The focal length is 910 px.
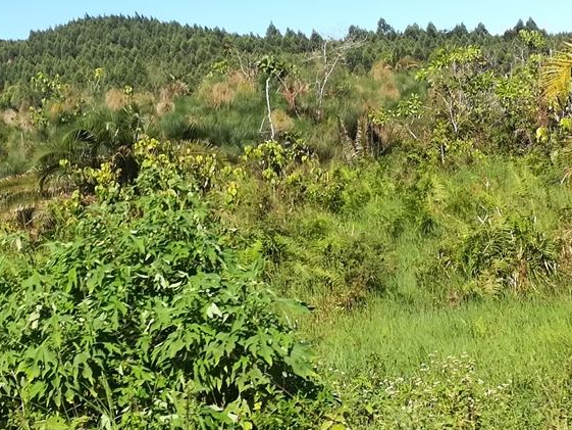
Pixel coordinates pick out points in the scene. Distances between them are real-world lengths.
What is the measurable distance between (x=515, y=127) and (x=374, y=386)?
1556cm

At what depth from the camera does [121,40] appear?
57709 millimetres

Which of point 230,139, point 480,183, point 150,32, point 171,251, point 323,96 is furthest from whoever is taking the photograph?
point 150,32

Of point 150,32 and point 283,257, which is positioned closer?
point 283,257

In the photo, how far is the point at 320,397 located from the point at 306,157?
46.7 feet

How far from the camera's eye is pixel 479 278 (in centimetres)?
1193

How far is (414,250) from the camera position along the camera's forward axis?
13565mm

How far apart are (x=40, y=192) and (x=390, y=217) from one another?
6.23 meters

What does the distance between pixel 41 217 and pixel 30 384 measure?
1152 centimetres

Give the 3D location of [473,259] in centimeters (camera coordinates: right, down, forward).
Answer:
(254, 61, 1215)

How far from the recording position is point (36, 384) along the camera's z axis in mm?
4781

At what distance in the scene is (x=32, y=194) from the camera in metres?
16.5

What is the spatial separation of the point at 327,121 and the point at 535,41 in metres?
9.55

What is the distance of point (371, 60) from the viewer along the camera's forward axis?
1474 inches

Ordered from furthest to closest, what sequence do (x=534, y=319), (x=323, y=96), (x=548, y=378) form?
(x=323, y=96) → (x=534, y=319) → (x=548, y=378)

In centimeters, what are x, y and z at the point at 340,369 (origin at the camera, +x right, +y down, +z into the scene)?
(47, 132, 779)

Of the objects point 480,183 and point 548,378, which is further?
point 480,183

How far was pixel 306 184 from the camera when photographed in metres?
17.0

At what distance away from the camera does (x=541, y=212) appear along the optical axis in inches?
532

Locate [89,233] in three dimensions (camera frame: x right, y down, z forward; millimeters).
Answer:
(-1251, 116, 5923)

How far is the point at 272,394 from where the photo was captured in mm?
4981

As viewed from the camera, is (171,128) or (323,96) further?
(323,96)

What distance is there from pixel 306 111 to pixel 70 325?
1830cm
